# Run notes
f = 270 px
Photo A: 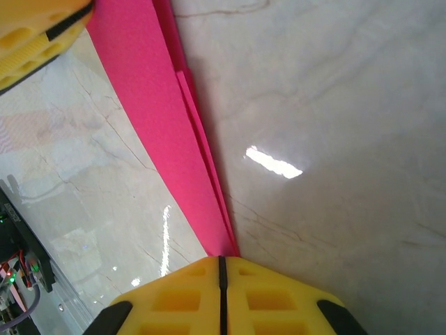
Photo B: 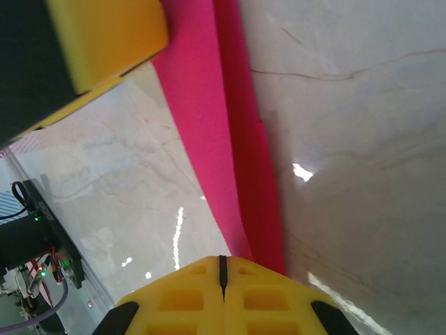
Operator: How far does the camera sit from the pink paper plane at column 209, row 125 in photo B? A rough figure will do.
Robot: 9 centimeters.
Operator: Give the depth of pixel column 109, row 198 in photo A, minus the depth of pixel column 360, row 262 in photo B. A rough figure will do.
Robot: 7 centimeters.
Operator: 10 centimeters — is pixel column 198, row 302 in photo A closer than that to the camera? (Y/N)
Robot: Y.
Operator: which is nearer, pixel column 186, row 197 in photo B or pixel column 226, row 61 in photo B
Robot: Pixel column 226, row 61 in photo B.
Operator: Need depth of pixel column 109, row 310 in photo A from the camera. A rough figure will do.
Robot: 6 centimeters.
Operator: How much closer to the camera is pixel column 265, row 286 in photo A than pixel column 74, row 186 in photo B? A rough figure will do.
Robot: 19 centimeters.
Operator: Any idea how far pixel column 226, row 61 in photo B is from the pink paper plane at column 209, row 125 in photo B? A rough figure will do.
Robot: 2 centimeters.
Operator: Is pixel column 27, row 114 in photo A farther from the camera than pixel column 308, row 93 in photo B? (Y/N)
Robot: Y.
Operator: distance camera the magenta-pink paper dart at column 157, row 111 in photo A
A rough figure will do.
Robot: 9 centimeters.
